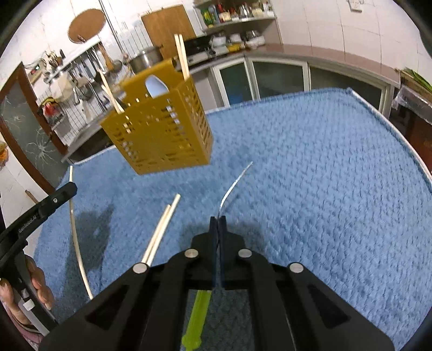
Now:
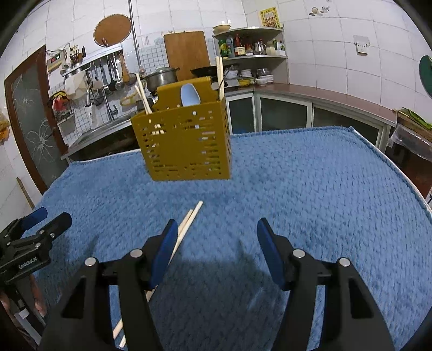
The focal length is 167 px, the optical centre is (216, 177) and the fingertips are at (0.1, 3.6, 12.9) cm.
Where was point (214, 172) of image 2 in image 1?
[191, 160]
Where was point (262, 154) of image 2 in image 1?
[245, 130]
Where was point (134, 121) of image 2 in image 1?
[103, 124]
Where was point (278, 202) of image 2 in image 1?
[257, 189]
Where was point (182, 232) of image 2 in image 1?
[161, 229]
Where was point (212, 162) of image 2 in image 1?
[187, 150]
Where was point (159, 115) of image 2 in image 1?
[124, 114]
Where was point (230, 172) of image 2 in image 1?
[209, 156]
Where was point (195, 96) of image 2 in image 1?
[161, 85]
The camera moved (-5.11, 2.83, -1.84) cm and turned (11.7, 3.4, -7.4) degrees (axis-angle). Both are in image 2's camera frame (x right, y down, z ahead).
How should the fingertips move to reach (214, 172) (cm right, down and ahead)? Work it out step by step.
In image 1: (191, 160)
Lens distortion: small
Without the rotation = (191, 160) rotated by (-11.7, -3.4, 7.4) degrees = (181, 190)
Shift in x = 181 - 214 = -33 px
Pixels from centre = 181 - 216 = -35 px
Depth = (focal length * move right - pixels from centre * move ahead) / shift = (167 * (-5.11) - (-35) * (-1.84)) / (-33) = (-853.37 - 64.4) / (-33) = -917.77 / (-33) = 27.8 cm
Right of the camera = (x - centre x) * depth / focal length = (214 - 216) * 27.8 / 167 = -0.3 cm
Down from the camera = (y - centre y) * depth / focal length = (172 - 177) * 27.8 / 167 = -0.8 cm
From the fingertips = (right, down, depth) - fingertips = (-0.3, -0.8, 27.8) - (0.1, 3.6, 12.9) = (-0.4, -4.4, 14.9) cm
Is that point where the fingertips would close? no
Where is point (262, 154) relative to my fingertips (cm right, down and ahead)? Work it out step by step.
In image 1: (245, 130)
Lens distortion: small
Without the rotation = (245, 130) rotated by (-11.7, -3.4, 7.4) degrees = (238, 169)
Shift in x = 238 - 262 = -24 px
Pixels from centre = 238 - 216 = 22 px
Depth = (focal length * move right - pixels from centre * move ahead) / shift = (167 * (-5.11) - 22 * (-1.84)) / (-24) = (-853.37 - (-40.48)) / (-24) = -812.89 / (-24) = 33.9 cm
Right of the camera ≈ 9.6 cm
Down from the camera ≈ -4.8 cm
From the fingertips = (right, down, depth) - fingertips = (9.6, -4.8, 33.9) - (0.1, 3.6, 12.9) = (9.5, -8.4, 21.0) cm
Is that point where the fingertips would close? no
